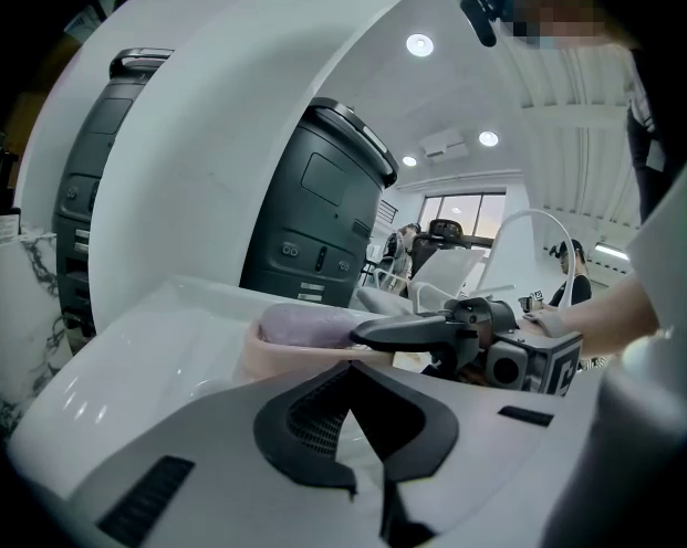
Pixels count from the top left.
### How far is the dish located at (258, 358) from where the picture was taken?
Roughly 10.5 centimeters

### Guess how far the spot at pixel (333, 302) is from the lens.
Roughly 67.2 centimeters

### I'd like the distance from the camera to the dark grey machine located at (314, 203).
Roughly 50.0 centimeters

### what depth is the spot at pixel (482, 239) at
Roughly 419.9 centimeters

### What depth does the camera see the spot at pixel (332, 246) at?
Roughly 59.0 centimeters

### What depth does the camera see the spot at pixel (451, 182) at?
Roughly 526.5 centimeters

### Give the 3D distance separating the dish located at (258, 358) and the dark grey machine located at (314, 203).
Roughly 48.6 centimeters

